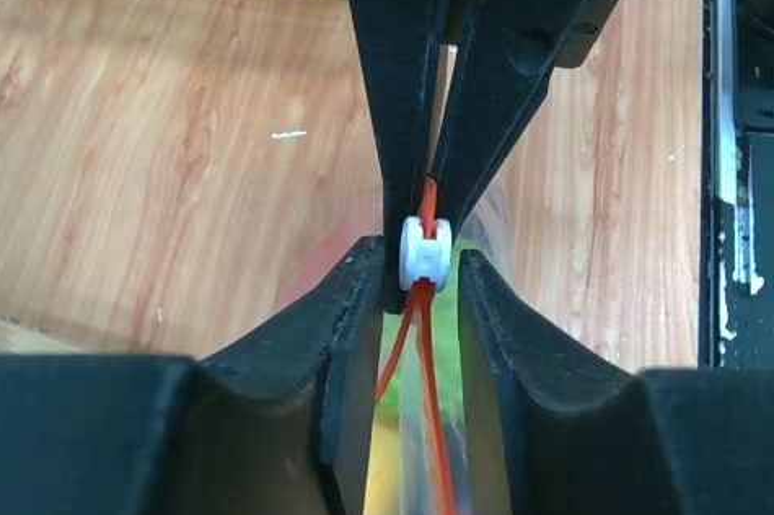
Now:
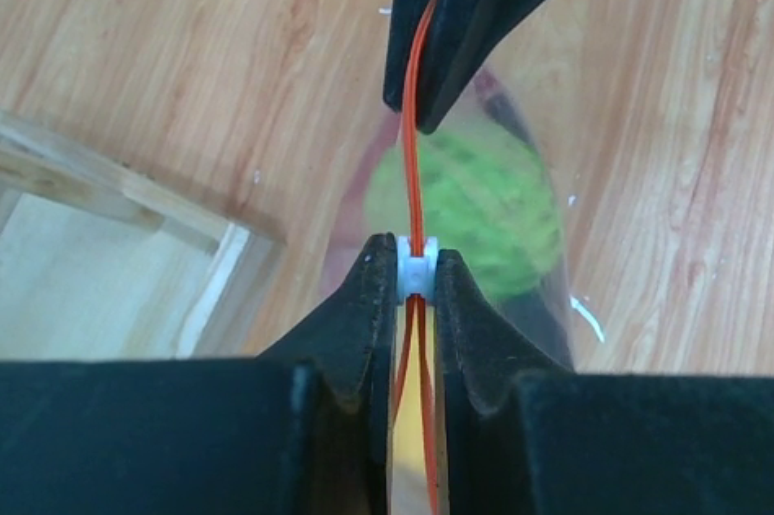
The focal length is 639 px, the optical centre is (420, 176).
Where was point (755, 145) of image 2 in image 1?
[634, 226]
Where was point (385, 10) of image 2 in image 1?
[279, 135]
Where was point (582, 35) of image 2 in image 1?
hidden
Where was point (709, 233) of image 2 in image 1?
[607, 314]
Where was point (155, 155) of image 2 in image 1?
[48, 305]
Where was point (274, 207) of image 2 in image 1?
[180, 345]
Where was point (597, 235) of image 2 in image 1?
hidden
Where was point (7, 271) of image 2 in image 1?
out of view
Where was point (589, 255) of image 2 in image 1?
hidden
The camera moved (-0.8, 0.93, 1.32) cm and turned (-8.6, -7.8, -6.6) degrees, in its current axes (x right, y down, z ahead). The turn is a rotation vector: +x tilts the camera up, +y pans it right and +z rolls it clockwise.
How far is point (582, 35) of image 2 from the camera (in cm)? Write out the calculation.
Same point in image 1: hidden, so can't triangulate
Depth by eye ~ 42.8 cm
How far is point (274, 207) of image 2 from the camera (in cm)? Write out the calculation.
Same point in image 1: (180, 345)
Lens distortion: small
Without the rotation = (180, 345) rotated by (8.6, 7.8, 6.6) degrees = (268, 219)
Disparity in y = 219 - 207 = 12 px
Pixels from centre = 219 - 176 = 43 px
Depth = (focal length * move down - pixels from centre * move ahead) / disparity = (639 * 0.93 - 43 * 1.32) / 12 = (594.27 - 56.76) / 12 = 537.51 / 12 = 44.8 cm
